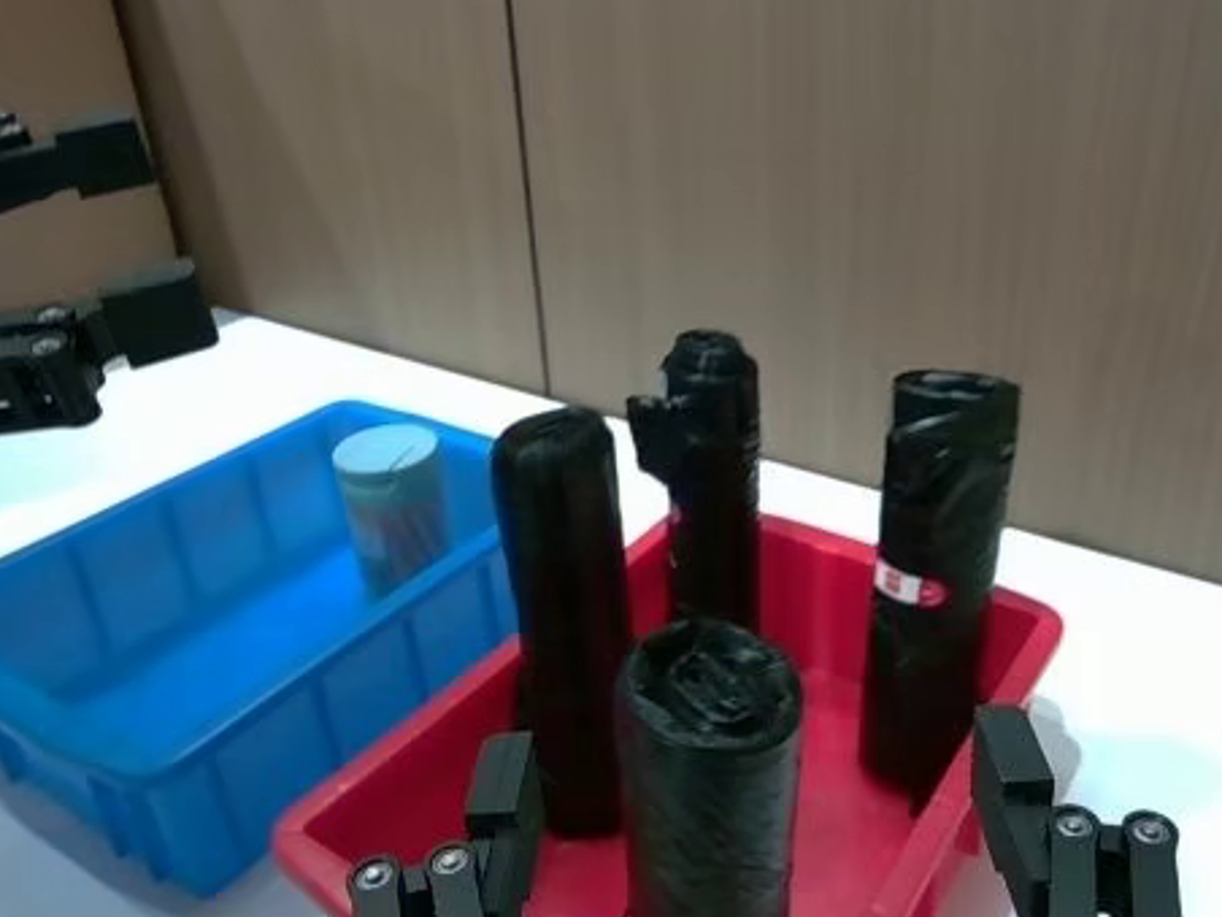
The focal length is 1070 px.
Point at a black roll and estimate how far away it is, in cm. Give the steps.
Position in the image: (558, 504)
Edge pixels: (521, 628), (629, 617)
Size in the image = sqrt((629 - 521)^2 + (628 - 617)^2) = 109 px
Actual size: about 3.7 cm
Depth = focal length * actual size / size in the image = 1070 * 3.7 / 109 = 36.3 cm
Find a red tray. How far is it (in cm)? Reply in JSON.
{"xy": [406, 769], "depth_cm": 35.5}
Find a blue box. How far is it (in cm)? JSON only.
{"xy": [174, 661], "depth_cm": 49.2}
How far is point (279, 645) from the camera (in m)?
0.509
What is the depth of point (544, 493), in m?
0.337
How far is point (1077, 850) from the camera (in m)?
0.133
